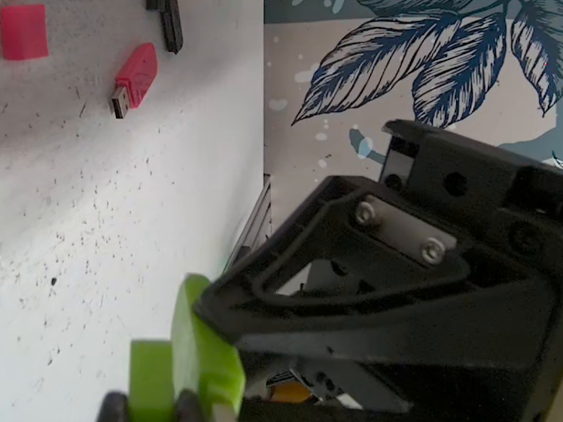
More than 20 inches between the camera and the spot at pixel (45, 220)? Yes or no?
no
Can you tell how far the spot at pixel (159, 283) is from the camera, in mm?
roughly 338 millimeters
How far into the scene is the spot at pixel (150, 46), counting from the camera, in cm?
roughly 27.1 centimeters
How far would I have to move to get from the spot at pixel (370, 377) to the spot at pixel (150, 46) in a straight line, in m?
roughly 0.194 meters
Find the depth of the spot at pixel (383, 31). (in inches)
roughly 28.0 inches
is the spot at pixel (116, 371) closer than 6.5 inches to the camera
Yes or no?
no
